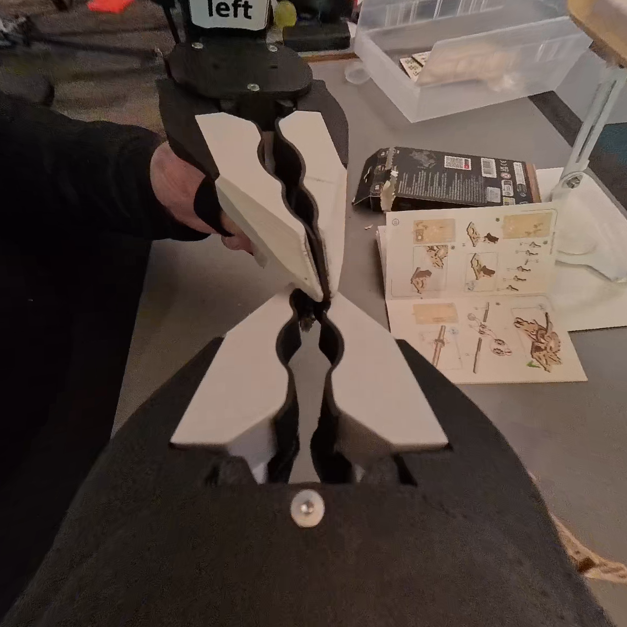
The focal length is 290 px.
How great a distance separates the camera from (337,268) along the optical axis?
0.115 metres

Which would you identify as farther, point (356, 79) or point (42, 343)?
point (356, 79)

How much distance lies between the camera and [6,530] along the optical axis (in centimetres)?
21.7

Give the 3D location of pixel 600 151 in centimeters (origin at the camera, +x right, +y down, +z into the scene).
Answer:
(40.1, -22.6, 39.9)

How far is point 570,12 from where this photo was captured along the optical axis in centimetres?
25.2

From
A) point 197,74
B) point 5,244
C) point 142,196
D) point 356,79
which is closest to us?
point 197,74

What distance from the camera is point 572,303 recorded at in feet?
0.944

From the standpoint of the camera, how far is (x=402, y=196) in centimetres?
33.0

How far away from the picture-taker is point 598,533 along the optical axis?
0.208m

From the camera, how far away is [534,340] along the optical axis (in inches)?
10.66

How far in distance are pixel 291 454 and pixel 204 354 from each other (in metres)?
0.178

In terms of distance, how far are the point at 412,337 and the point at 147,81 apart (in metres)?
2.517

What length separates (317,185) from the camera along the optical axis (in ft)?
0.402

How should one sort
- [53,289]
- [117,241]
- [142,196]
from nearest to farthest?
1. [142,196]
2. [53,289]
3. [117,241]

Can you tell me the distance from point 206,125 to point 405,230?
0.204m

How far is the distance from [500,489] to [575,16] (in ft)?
1.308

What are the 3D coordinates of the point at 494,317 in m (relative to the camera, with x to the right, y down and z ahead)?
(0.178, 0.004, 0.281)

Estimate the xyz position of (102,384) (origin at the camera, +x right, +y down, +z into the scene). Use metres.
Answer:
(-0.194, 0.065, 0.263)

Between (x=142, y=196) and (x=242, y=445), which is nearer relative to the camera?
(x=242, y=445)

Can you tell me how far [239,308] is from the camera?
0.975 ft

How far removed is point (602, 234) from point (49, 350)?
0.585m

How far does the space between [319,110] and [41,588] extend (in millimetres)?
185

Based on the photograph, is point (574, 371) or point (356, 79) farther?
point (356, 79)
